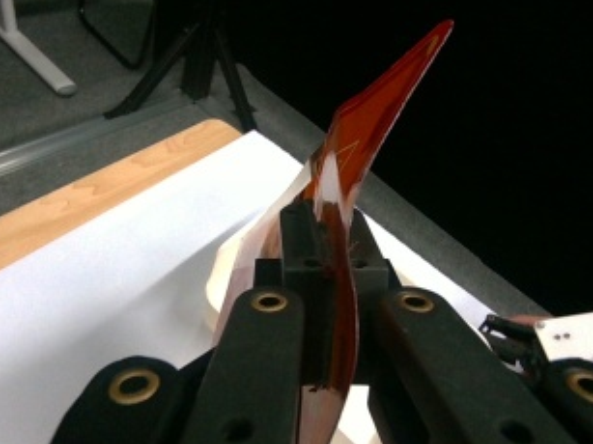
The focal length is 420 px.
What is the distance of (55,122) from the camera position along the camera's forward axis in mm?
1314

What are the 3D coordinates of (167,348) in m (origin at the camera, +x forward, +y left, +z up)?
(0.369, 0.116, -0.114)

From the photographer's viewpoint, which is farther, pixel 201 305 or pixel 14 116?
pixel 14 116

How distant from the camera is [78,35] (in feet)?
5.400

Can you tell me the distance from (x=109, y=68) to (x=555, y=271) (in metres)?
1.724

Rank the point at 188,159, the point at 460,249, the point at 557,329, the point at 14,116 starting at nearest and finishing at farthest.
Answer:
the point at 557,329 < the point at 188,159 < the point at 14,116 < the point at 460,249

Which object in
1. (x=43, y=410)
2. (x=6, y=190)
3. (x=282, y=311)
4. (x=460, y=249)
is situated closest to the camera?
(x=282, y=311)

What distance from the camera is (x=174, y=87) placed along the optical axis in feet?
5.386

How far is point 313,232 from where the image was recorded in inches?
3.92

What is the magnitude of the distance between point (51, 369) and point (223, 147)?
1.114ft

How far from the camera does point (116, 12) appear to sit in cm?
183.8

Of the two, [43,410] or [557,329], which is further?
[557,329]

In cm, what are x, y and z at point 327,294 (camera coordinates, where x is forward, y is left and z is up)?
(8.4, -0.6, -1.5)

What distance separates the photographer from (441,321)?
2.72 inches

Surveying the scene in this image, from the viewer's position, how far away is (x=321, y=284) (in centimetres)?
8.4

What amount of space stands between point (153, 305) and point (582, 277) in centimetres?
134.0

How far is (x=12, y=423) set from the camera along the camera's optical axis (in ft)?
0.967

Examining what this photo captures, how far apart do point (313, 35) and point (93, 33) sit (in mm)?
941

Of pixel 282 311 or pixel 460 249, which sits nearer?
pixel 282 311

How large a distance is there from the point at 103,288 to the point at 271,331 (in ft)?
1.205

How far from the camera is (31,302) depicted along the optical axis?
13.87 inches

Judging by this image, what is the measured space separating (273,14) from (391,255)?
1284 mm

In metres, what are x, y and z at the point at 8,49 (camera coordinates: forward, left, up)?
(1.457, 1.048, 0.629)
